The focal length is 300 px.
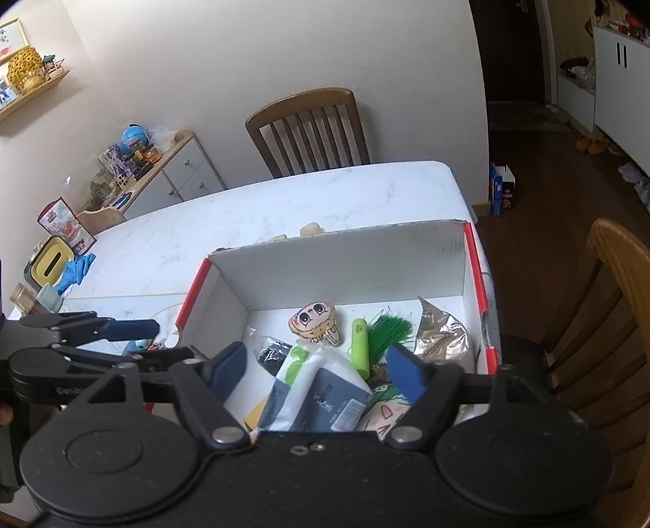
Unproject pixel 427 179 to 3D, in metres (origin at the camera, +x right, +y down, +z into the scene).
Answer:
(0.182, -0.163, 0.462)

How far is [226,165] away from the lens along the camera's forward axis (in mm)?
1365

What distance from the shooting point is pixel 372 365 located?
269mm

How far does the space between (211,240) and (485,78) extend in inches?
103.65

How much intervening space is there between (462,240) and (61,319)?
36.5 centimetres

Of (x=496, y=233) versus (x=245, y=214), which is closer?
(x=245, y=214)

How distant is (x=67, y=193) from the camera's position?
84.5 cm

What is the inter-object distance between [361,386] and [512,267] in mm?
1216

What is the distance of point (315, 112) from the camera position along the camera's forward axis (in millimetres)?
1069

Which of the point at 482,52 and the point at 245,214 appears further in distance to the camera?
the point at 482,52

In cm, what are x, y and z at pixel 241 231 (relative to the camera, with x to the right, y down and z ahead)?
(-14.0, -8.4, 53.8)

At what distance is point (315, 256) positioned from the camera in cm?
30.4

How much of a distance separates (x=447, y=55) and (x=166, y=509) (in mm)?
1259

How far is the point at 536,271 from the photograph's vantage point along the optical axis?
105.4 centimetres

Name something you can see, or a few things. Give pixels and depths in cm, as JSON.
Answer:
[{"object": "green bristly tuft", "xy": [390, 331], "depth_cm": 31.0}, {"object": "cartoon-face charm", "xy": [315, 323], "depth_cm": 31.5}, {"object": "lime-green tube", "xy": [359, 343], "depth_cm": 28.4}, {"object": "white-and-navy wipes pack", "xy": [321, 396], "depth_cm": 20.9}, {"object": "crinkled gold foil packet", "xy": [443, 337], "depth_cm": 21.5}]

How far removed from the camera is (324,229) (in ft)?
1.519

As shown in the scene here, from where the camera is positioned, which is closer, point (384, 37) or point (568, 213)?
point (384, 37)

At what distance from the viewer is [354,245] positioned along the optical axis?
28.4 centimetres
